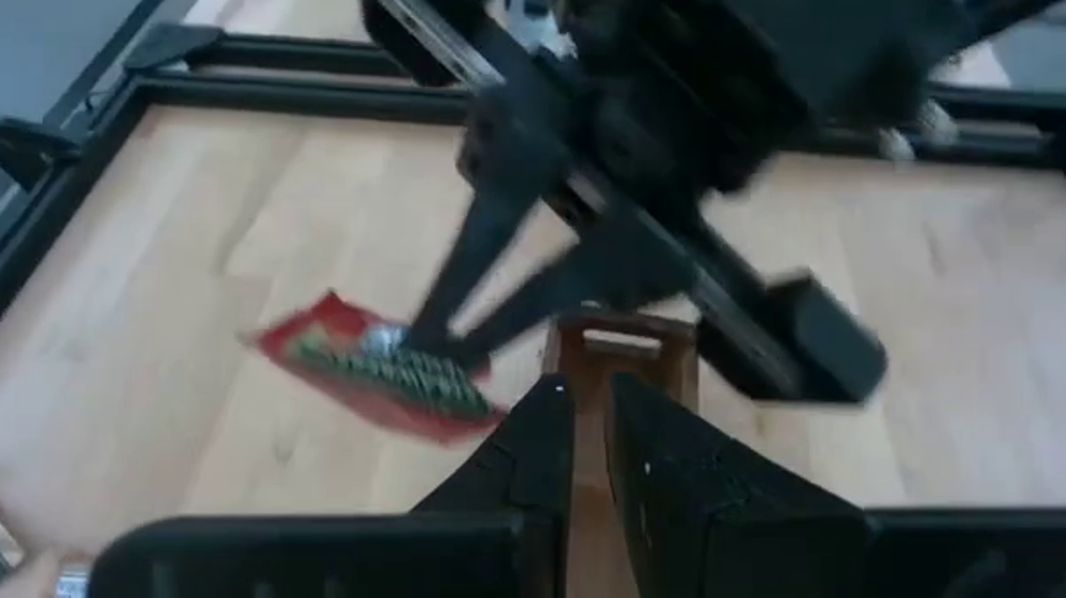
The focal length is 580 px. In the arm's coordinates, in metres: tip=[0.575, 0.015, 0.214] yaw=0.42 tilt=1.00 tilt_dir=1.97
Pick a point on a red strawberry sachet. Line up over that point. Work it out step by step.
Red strawberry sachet: pixel (404, 386)
Going straight down, the gripper lands at: (539, 585)
Error right in the image ≈ -0.041 m
Error up in the image ≈ 0.016 m
Image right, in the arm's axes = (cos(yaw), sin(yaw)) = (cos(0.42), sin(0.42)) = (0.913, 0.408)
Image up, in the arm's axes = (-sin(yaw), cos(yaw)) = (-0.408, 0.913)
Move = error right × image right + error up × image up = -0.041 × (0.913, 0.408) + 0.016 × (-0.408, 0.913) = (-0.044, -0.002) m
New position = tip + move = (0.575, 0.015) + (-0.044, -0.002) = (0.531, 0.013) m
Distance to move = √((-0.044)² + (-0.002)²) = 0.044 m
Lined up before moving (within 0.02 m)? 0.044 ≥ 0.02, so no
